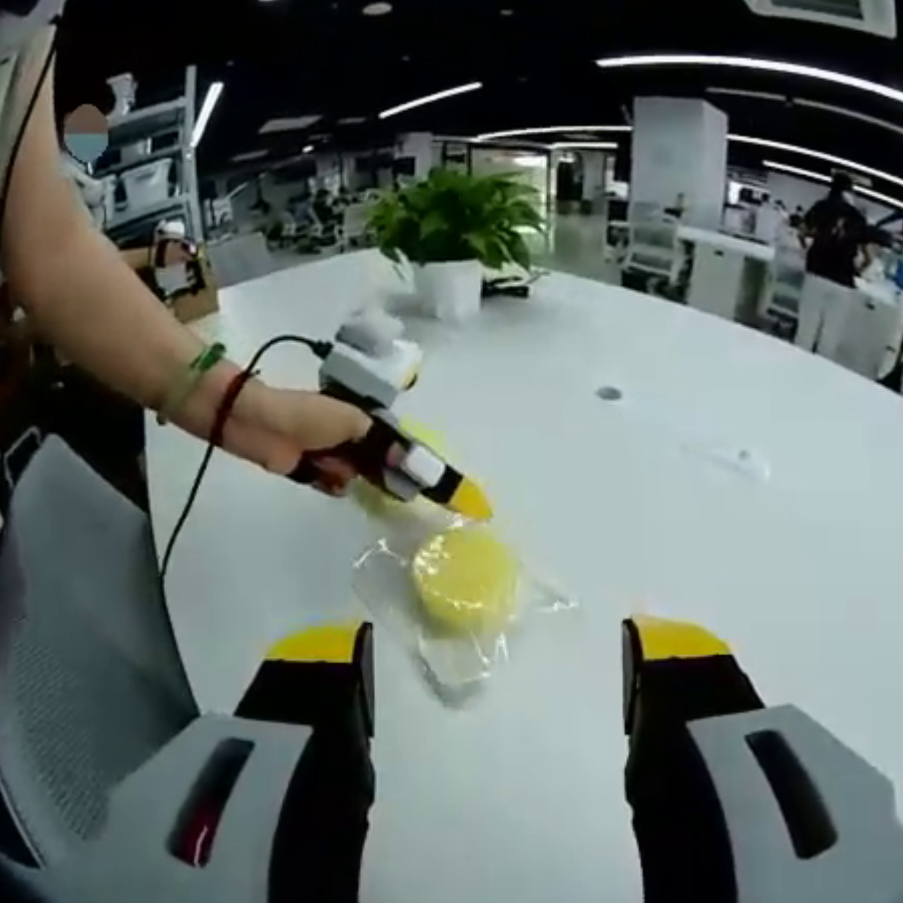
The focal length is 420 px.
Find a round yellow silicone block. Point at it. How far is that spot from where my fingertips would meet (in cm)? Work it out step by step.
Where the fingertips would meet: pixel (532, 612), depth ≈ 12.8 cm
Round yellow silicone block: pixel (465, 571), depth ≈ 30.3 cm
Forward = object depth - fingertip depth = 30.3 - 12.8 = 17.5 cm
Right of the fingertips ≈ -3.5 cm
Down from the fingertips ≈ 4.2 cm
Straight-line distance = sqrt(forward^2 + right^2 + down^2) = sqrt(17.5^2 + (-3.5)^2 + 4.2^2) = 18.3 cm
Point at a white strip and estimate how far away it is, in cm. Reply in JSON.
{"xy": [465, 87], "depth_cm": 413.9}
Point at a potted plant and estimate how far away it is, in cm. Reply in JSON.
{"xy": [451, 225], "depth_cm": 73.7}
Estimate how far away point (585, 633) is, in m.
0.291
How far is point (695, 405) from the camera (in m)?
0.573
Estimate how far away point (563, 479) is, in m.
0.444
